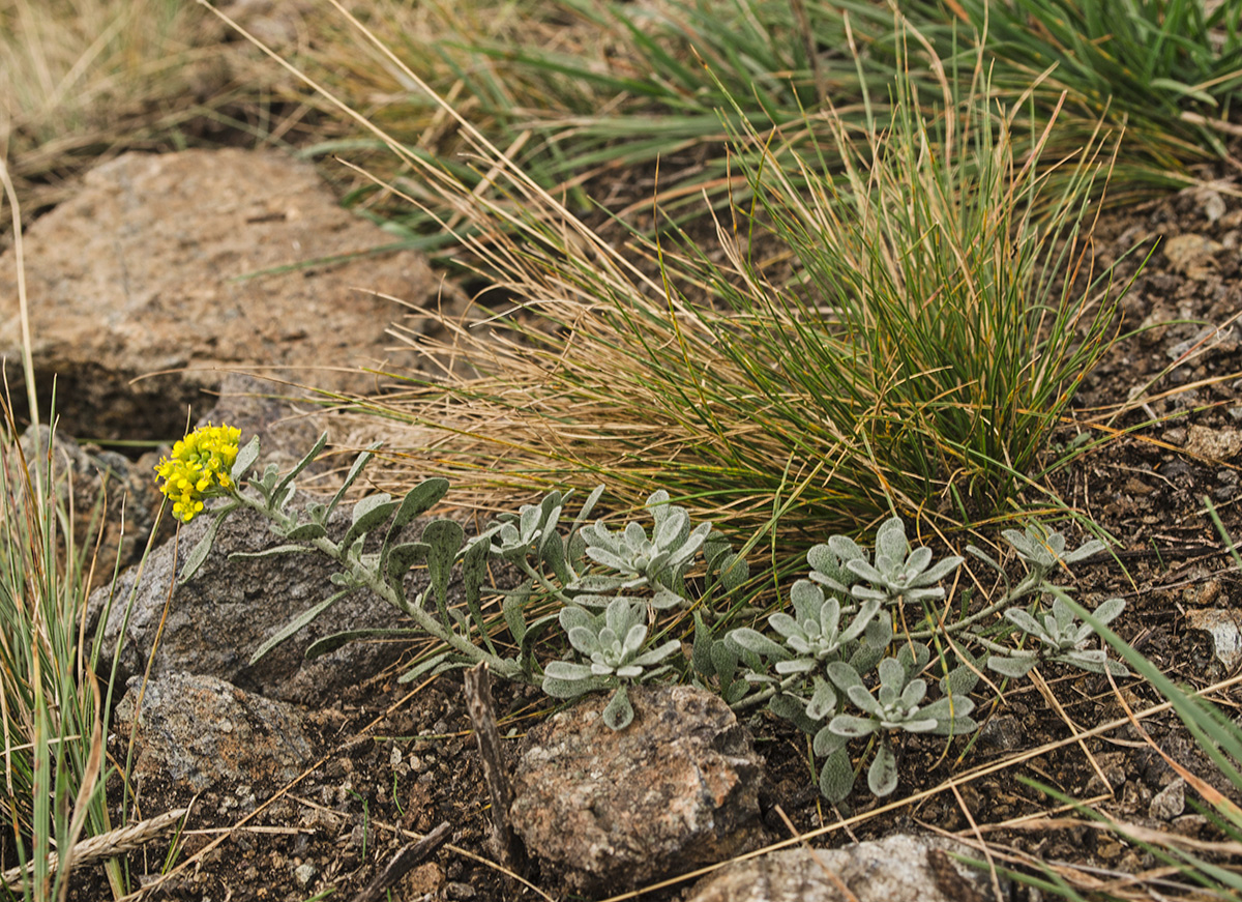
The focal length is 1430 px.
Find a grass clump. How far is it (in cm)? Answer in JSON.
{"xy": [796, 329], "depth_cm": 31.3}
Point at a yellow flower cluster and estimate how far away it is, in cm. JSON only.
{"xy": [199, 468], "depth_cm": 27.7}
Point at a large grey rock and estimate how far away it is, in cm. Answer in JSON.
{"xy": [246, 614], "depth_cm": 32.5}
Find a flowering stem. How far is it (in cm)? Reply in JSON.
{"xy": [391, 595], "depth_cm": 29.1}
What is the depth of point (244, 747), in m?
0.303
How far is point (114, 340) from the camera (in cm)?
43.3
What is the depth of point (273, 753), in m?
0.304
